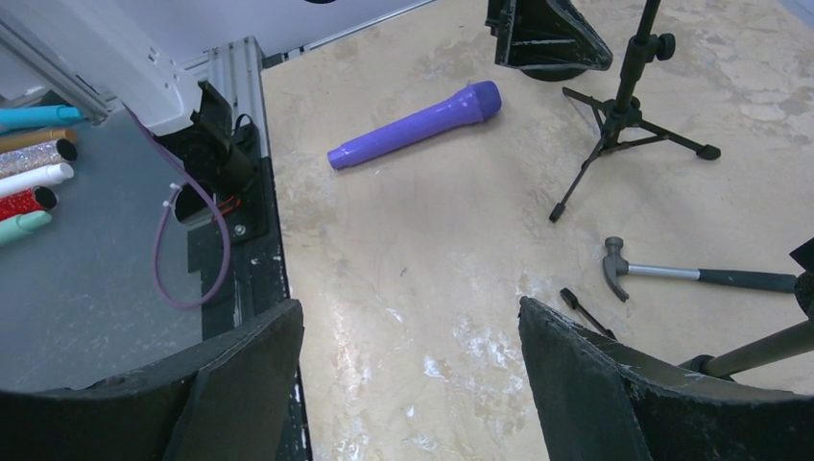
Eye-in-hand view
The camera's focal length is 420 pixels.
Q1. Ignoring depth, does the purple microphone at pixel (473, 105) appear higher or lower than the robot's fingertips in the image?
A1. higher

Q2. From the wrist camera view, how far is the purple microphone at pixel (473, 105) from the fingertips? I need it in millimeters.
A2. 417 millimeters

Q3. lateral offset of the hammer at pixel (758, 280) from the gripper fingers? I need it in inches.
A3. right by 12.7 inches

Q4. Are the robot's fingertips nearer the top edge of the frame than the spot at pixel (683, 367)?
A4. yes

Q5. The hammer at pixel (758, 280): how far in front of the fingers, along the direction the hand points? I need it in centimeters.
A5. 15.0 centimeters

